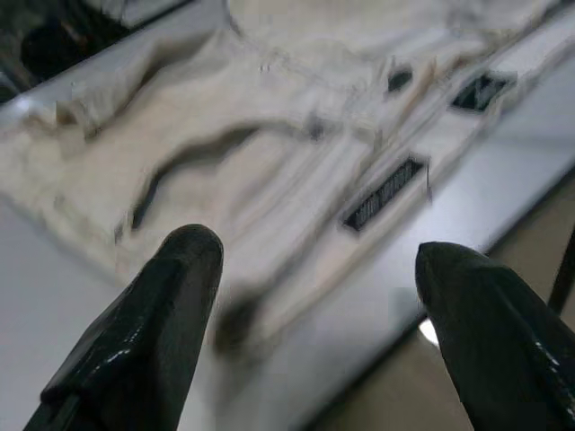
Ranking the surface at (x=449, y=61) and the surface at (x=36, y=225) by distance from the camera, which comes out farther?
the surface at (x=36, y=225)
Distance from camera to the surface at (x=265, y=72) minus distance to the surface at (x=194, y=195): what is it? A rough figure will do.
95 millimetres
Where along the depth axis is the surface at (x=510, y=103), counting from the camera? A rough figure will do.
199 millimetres
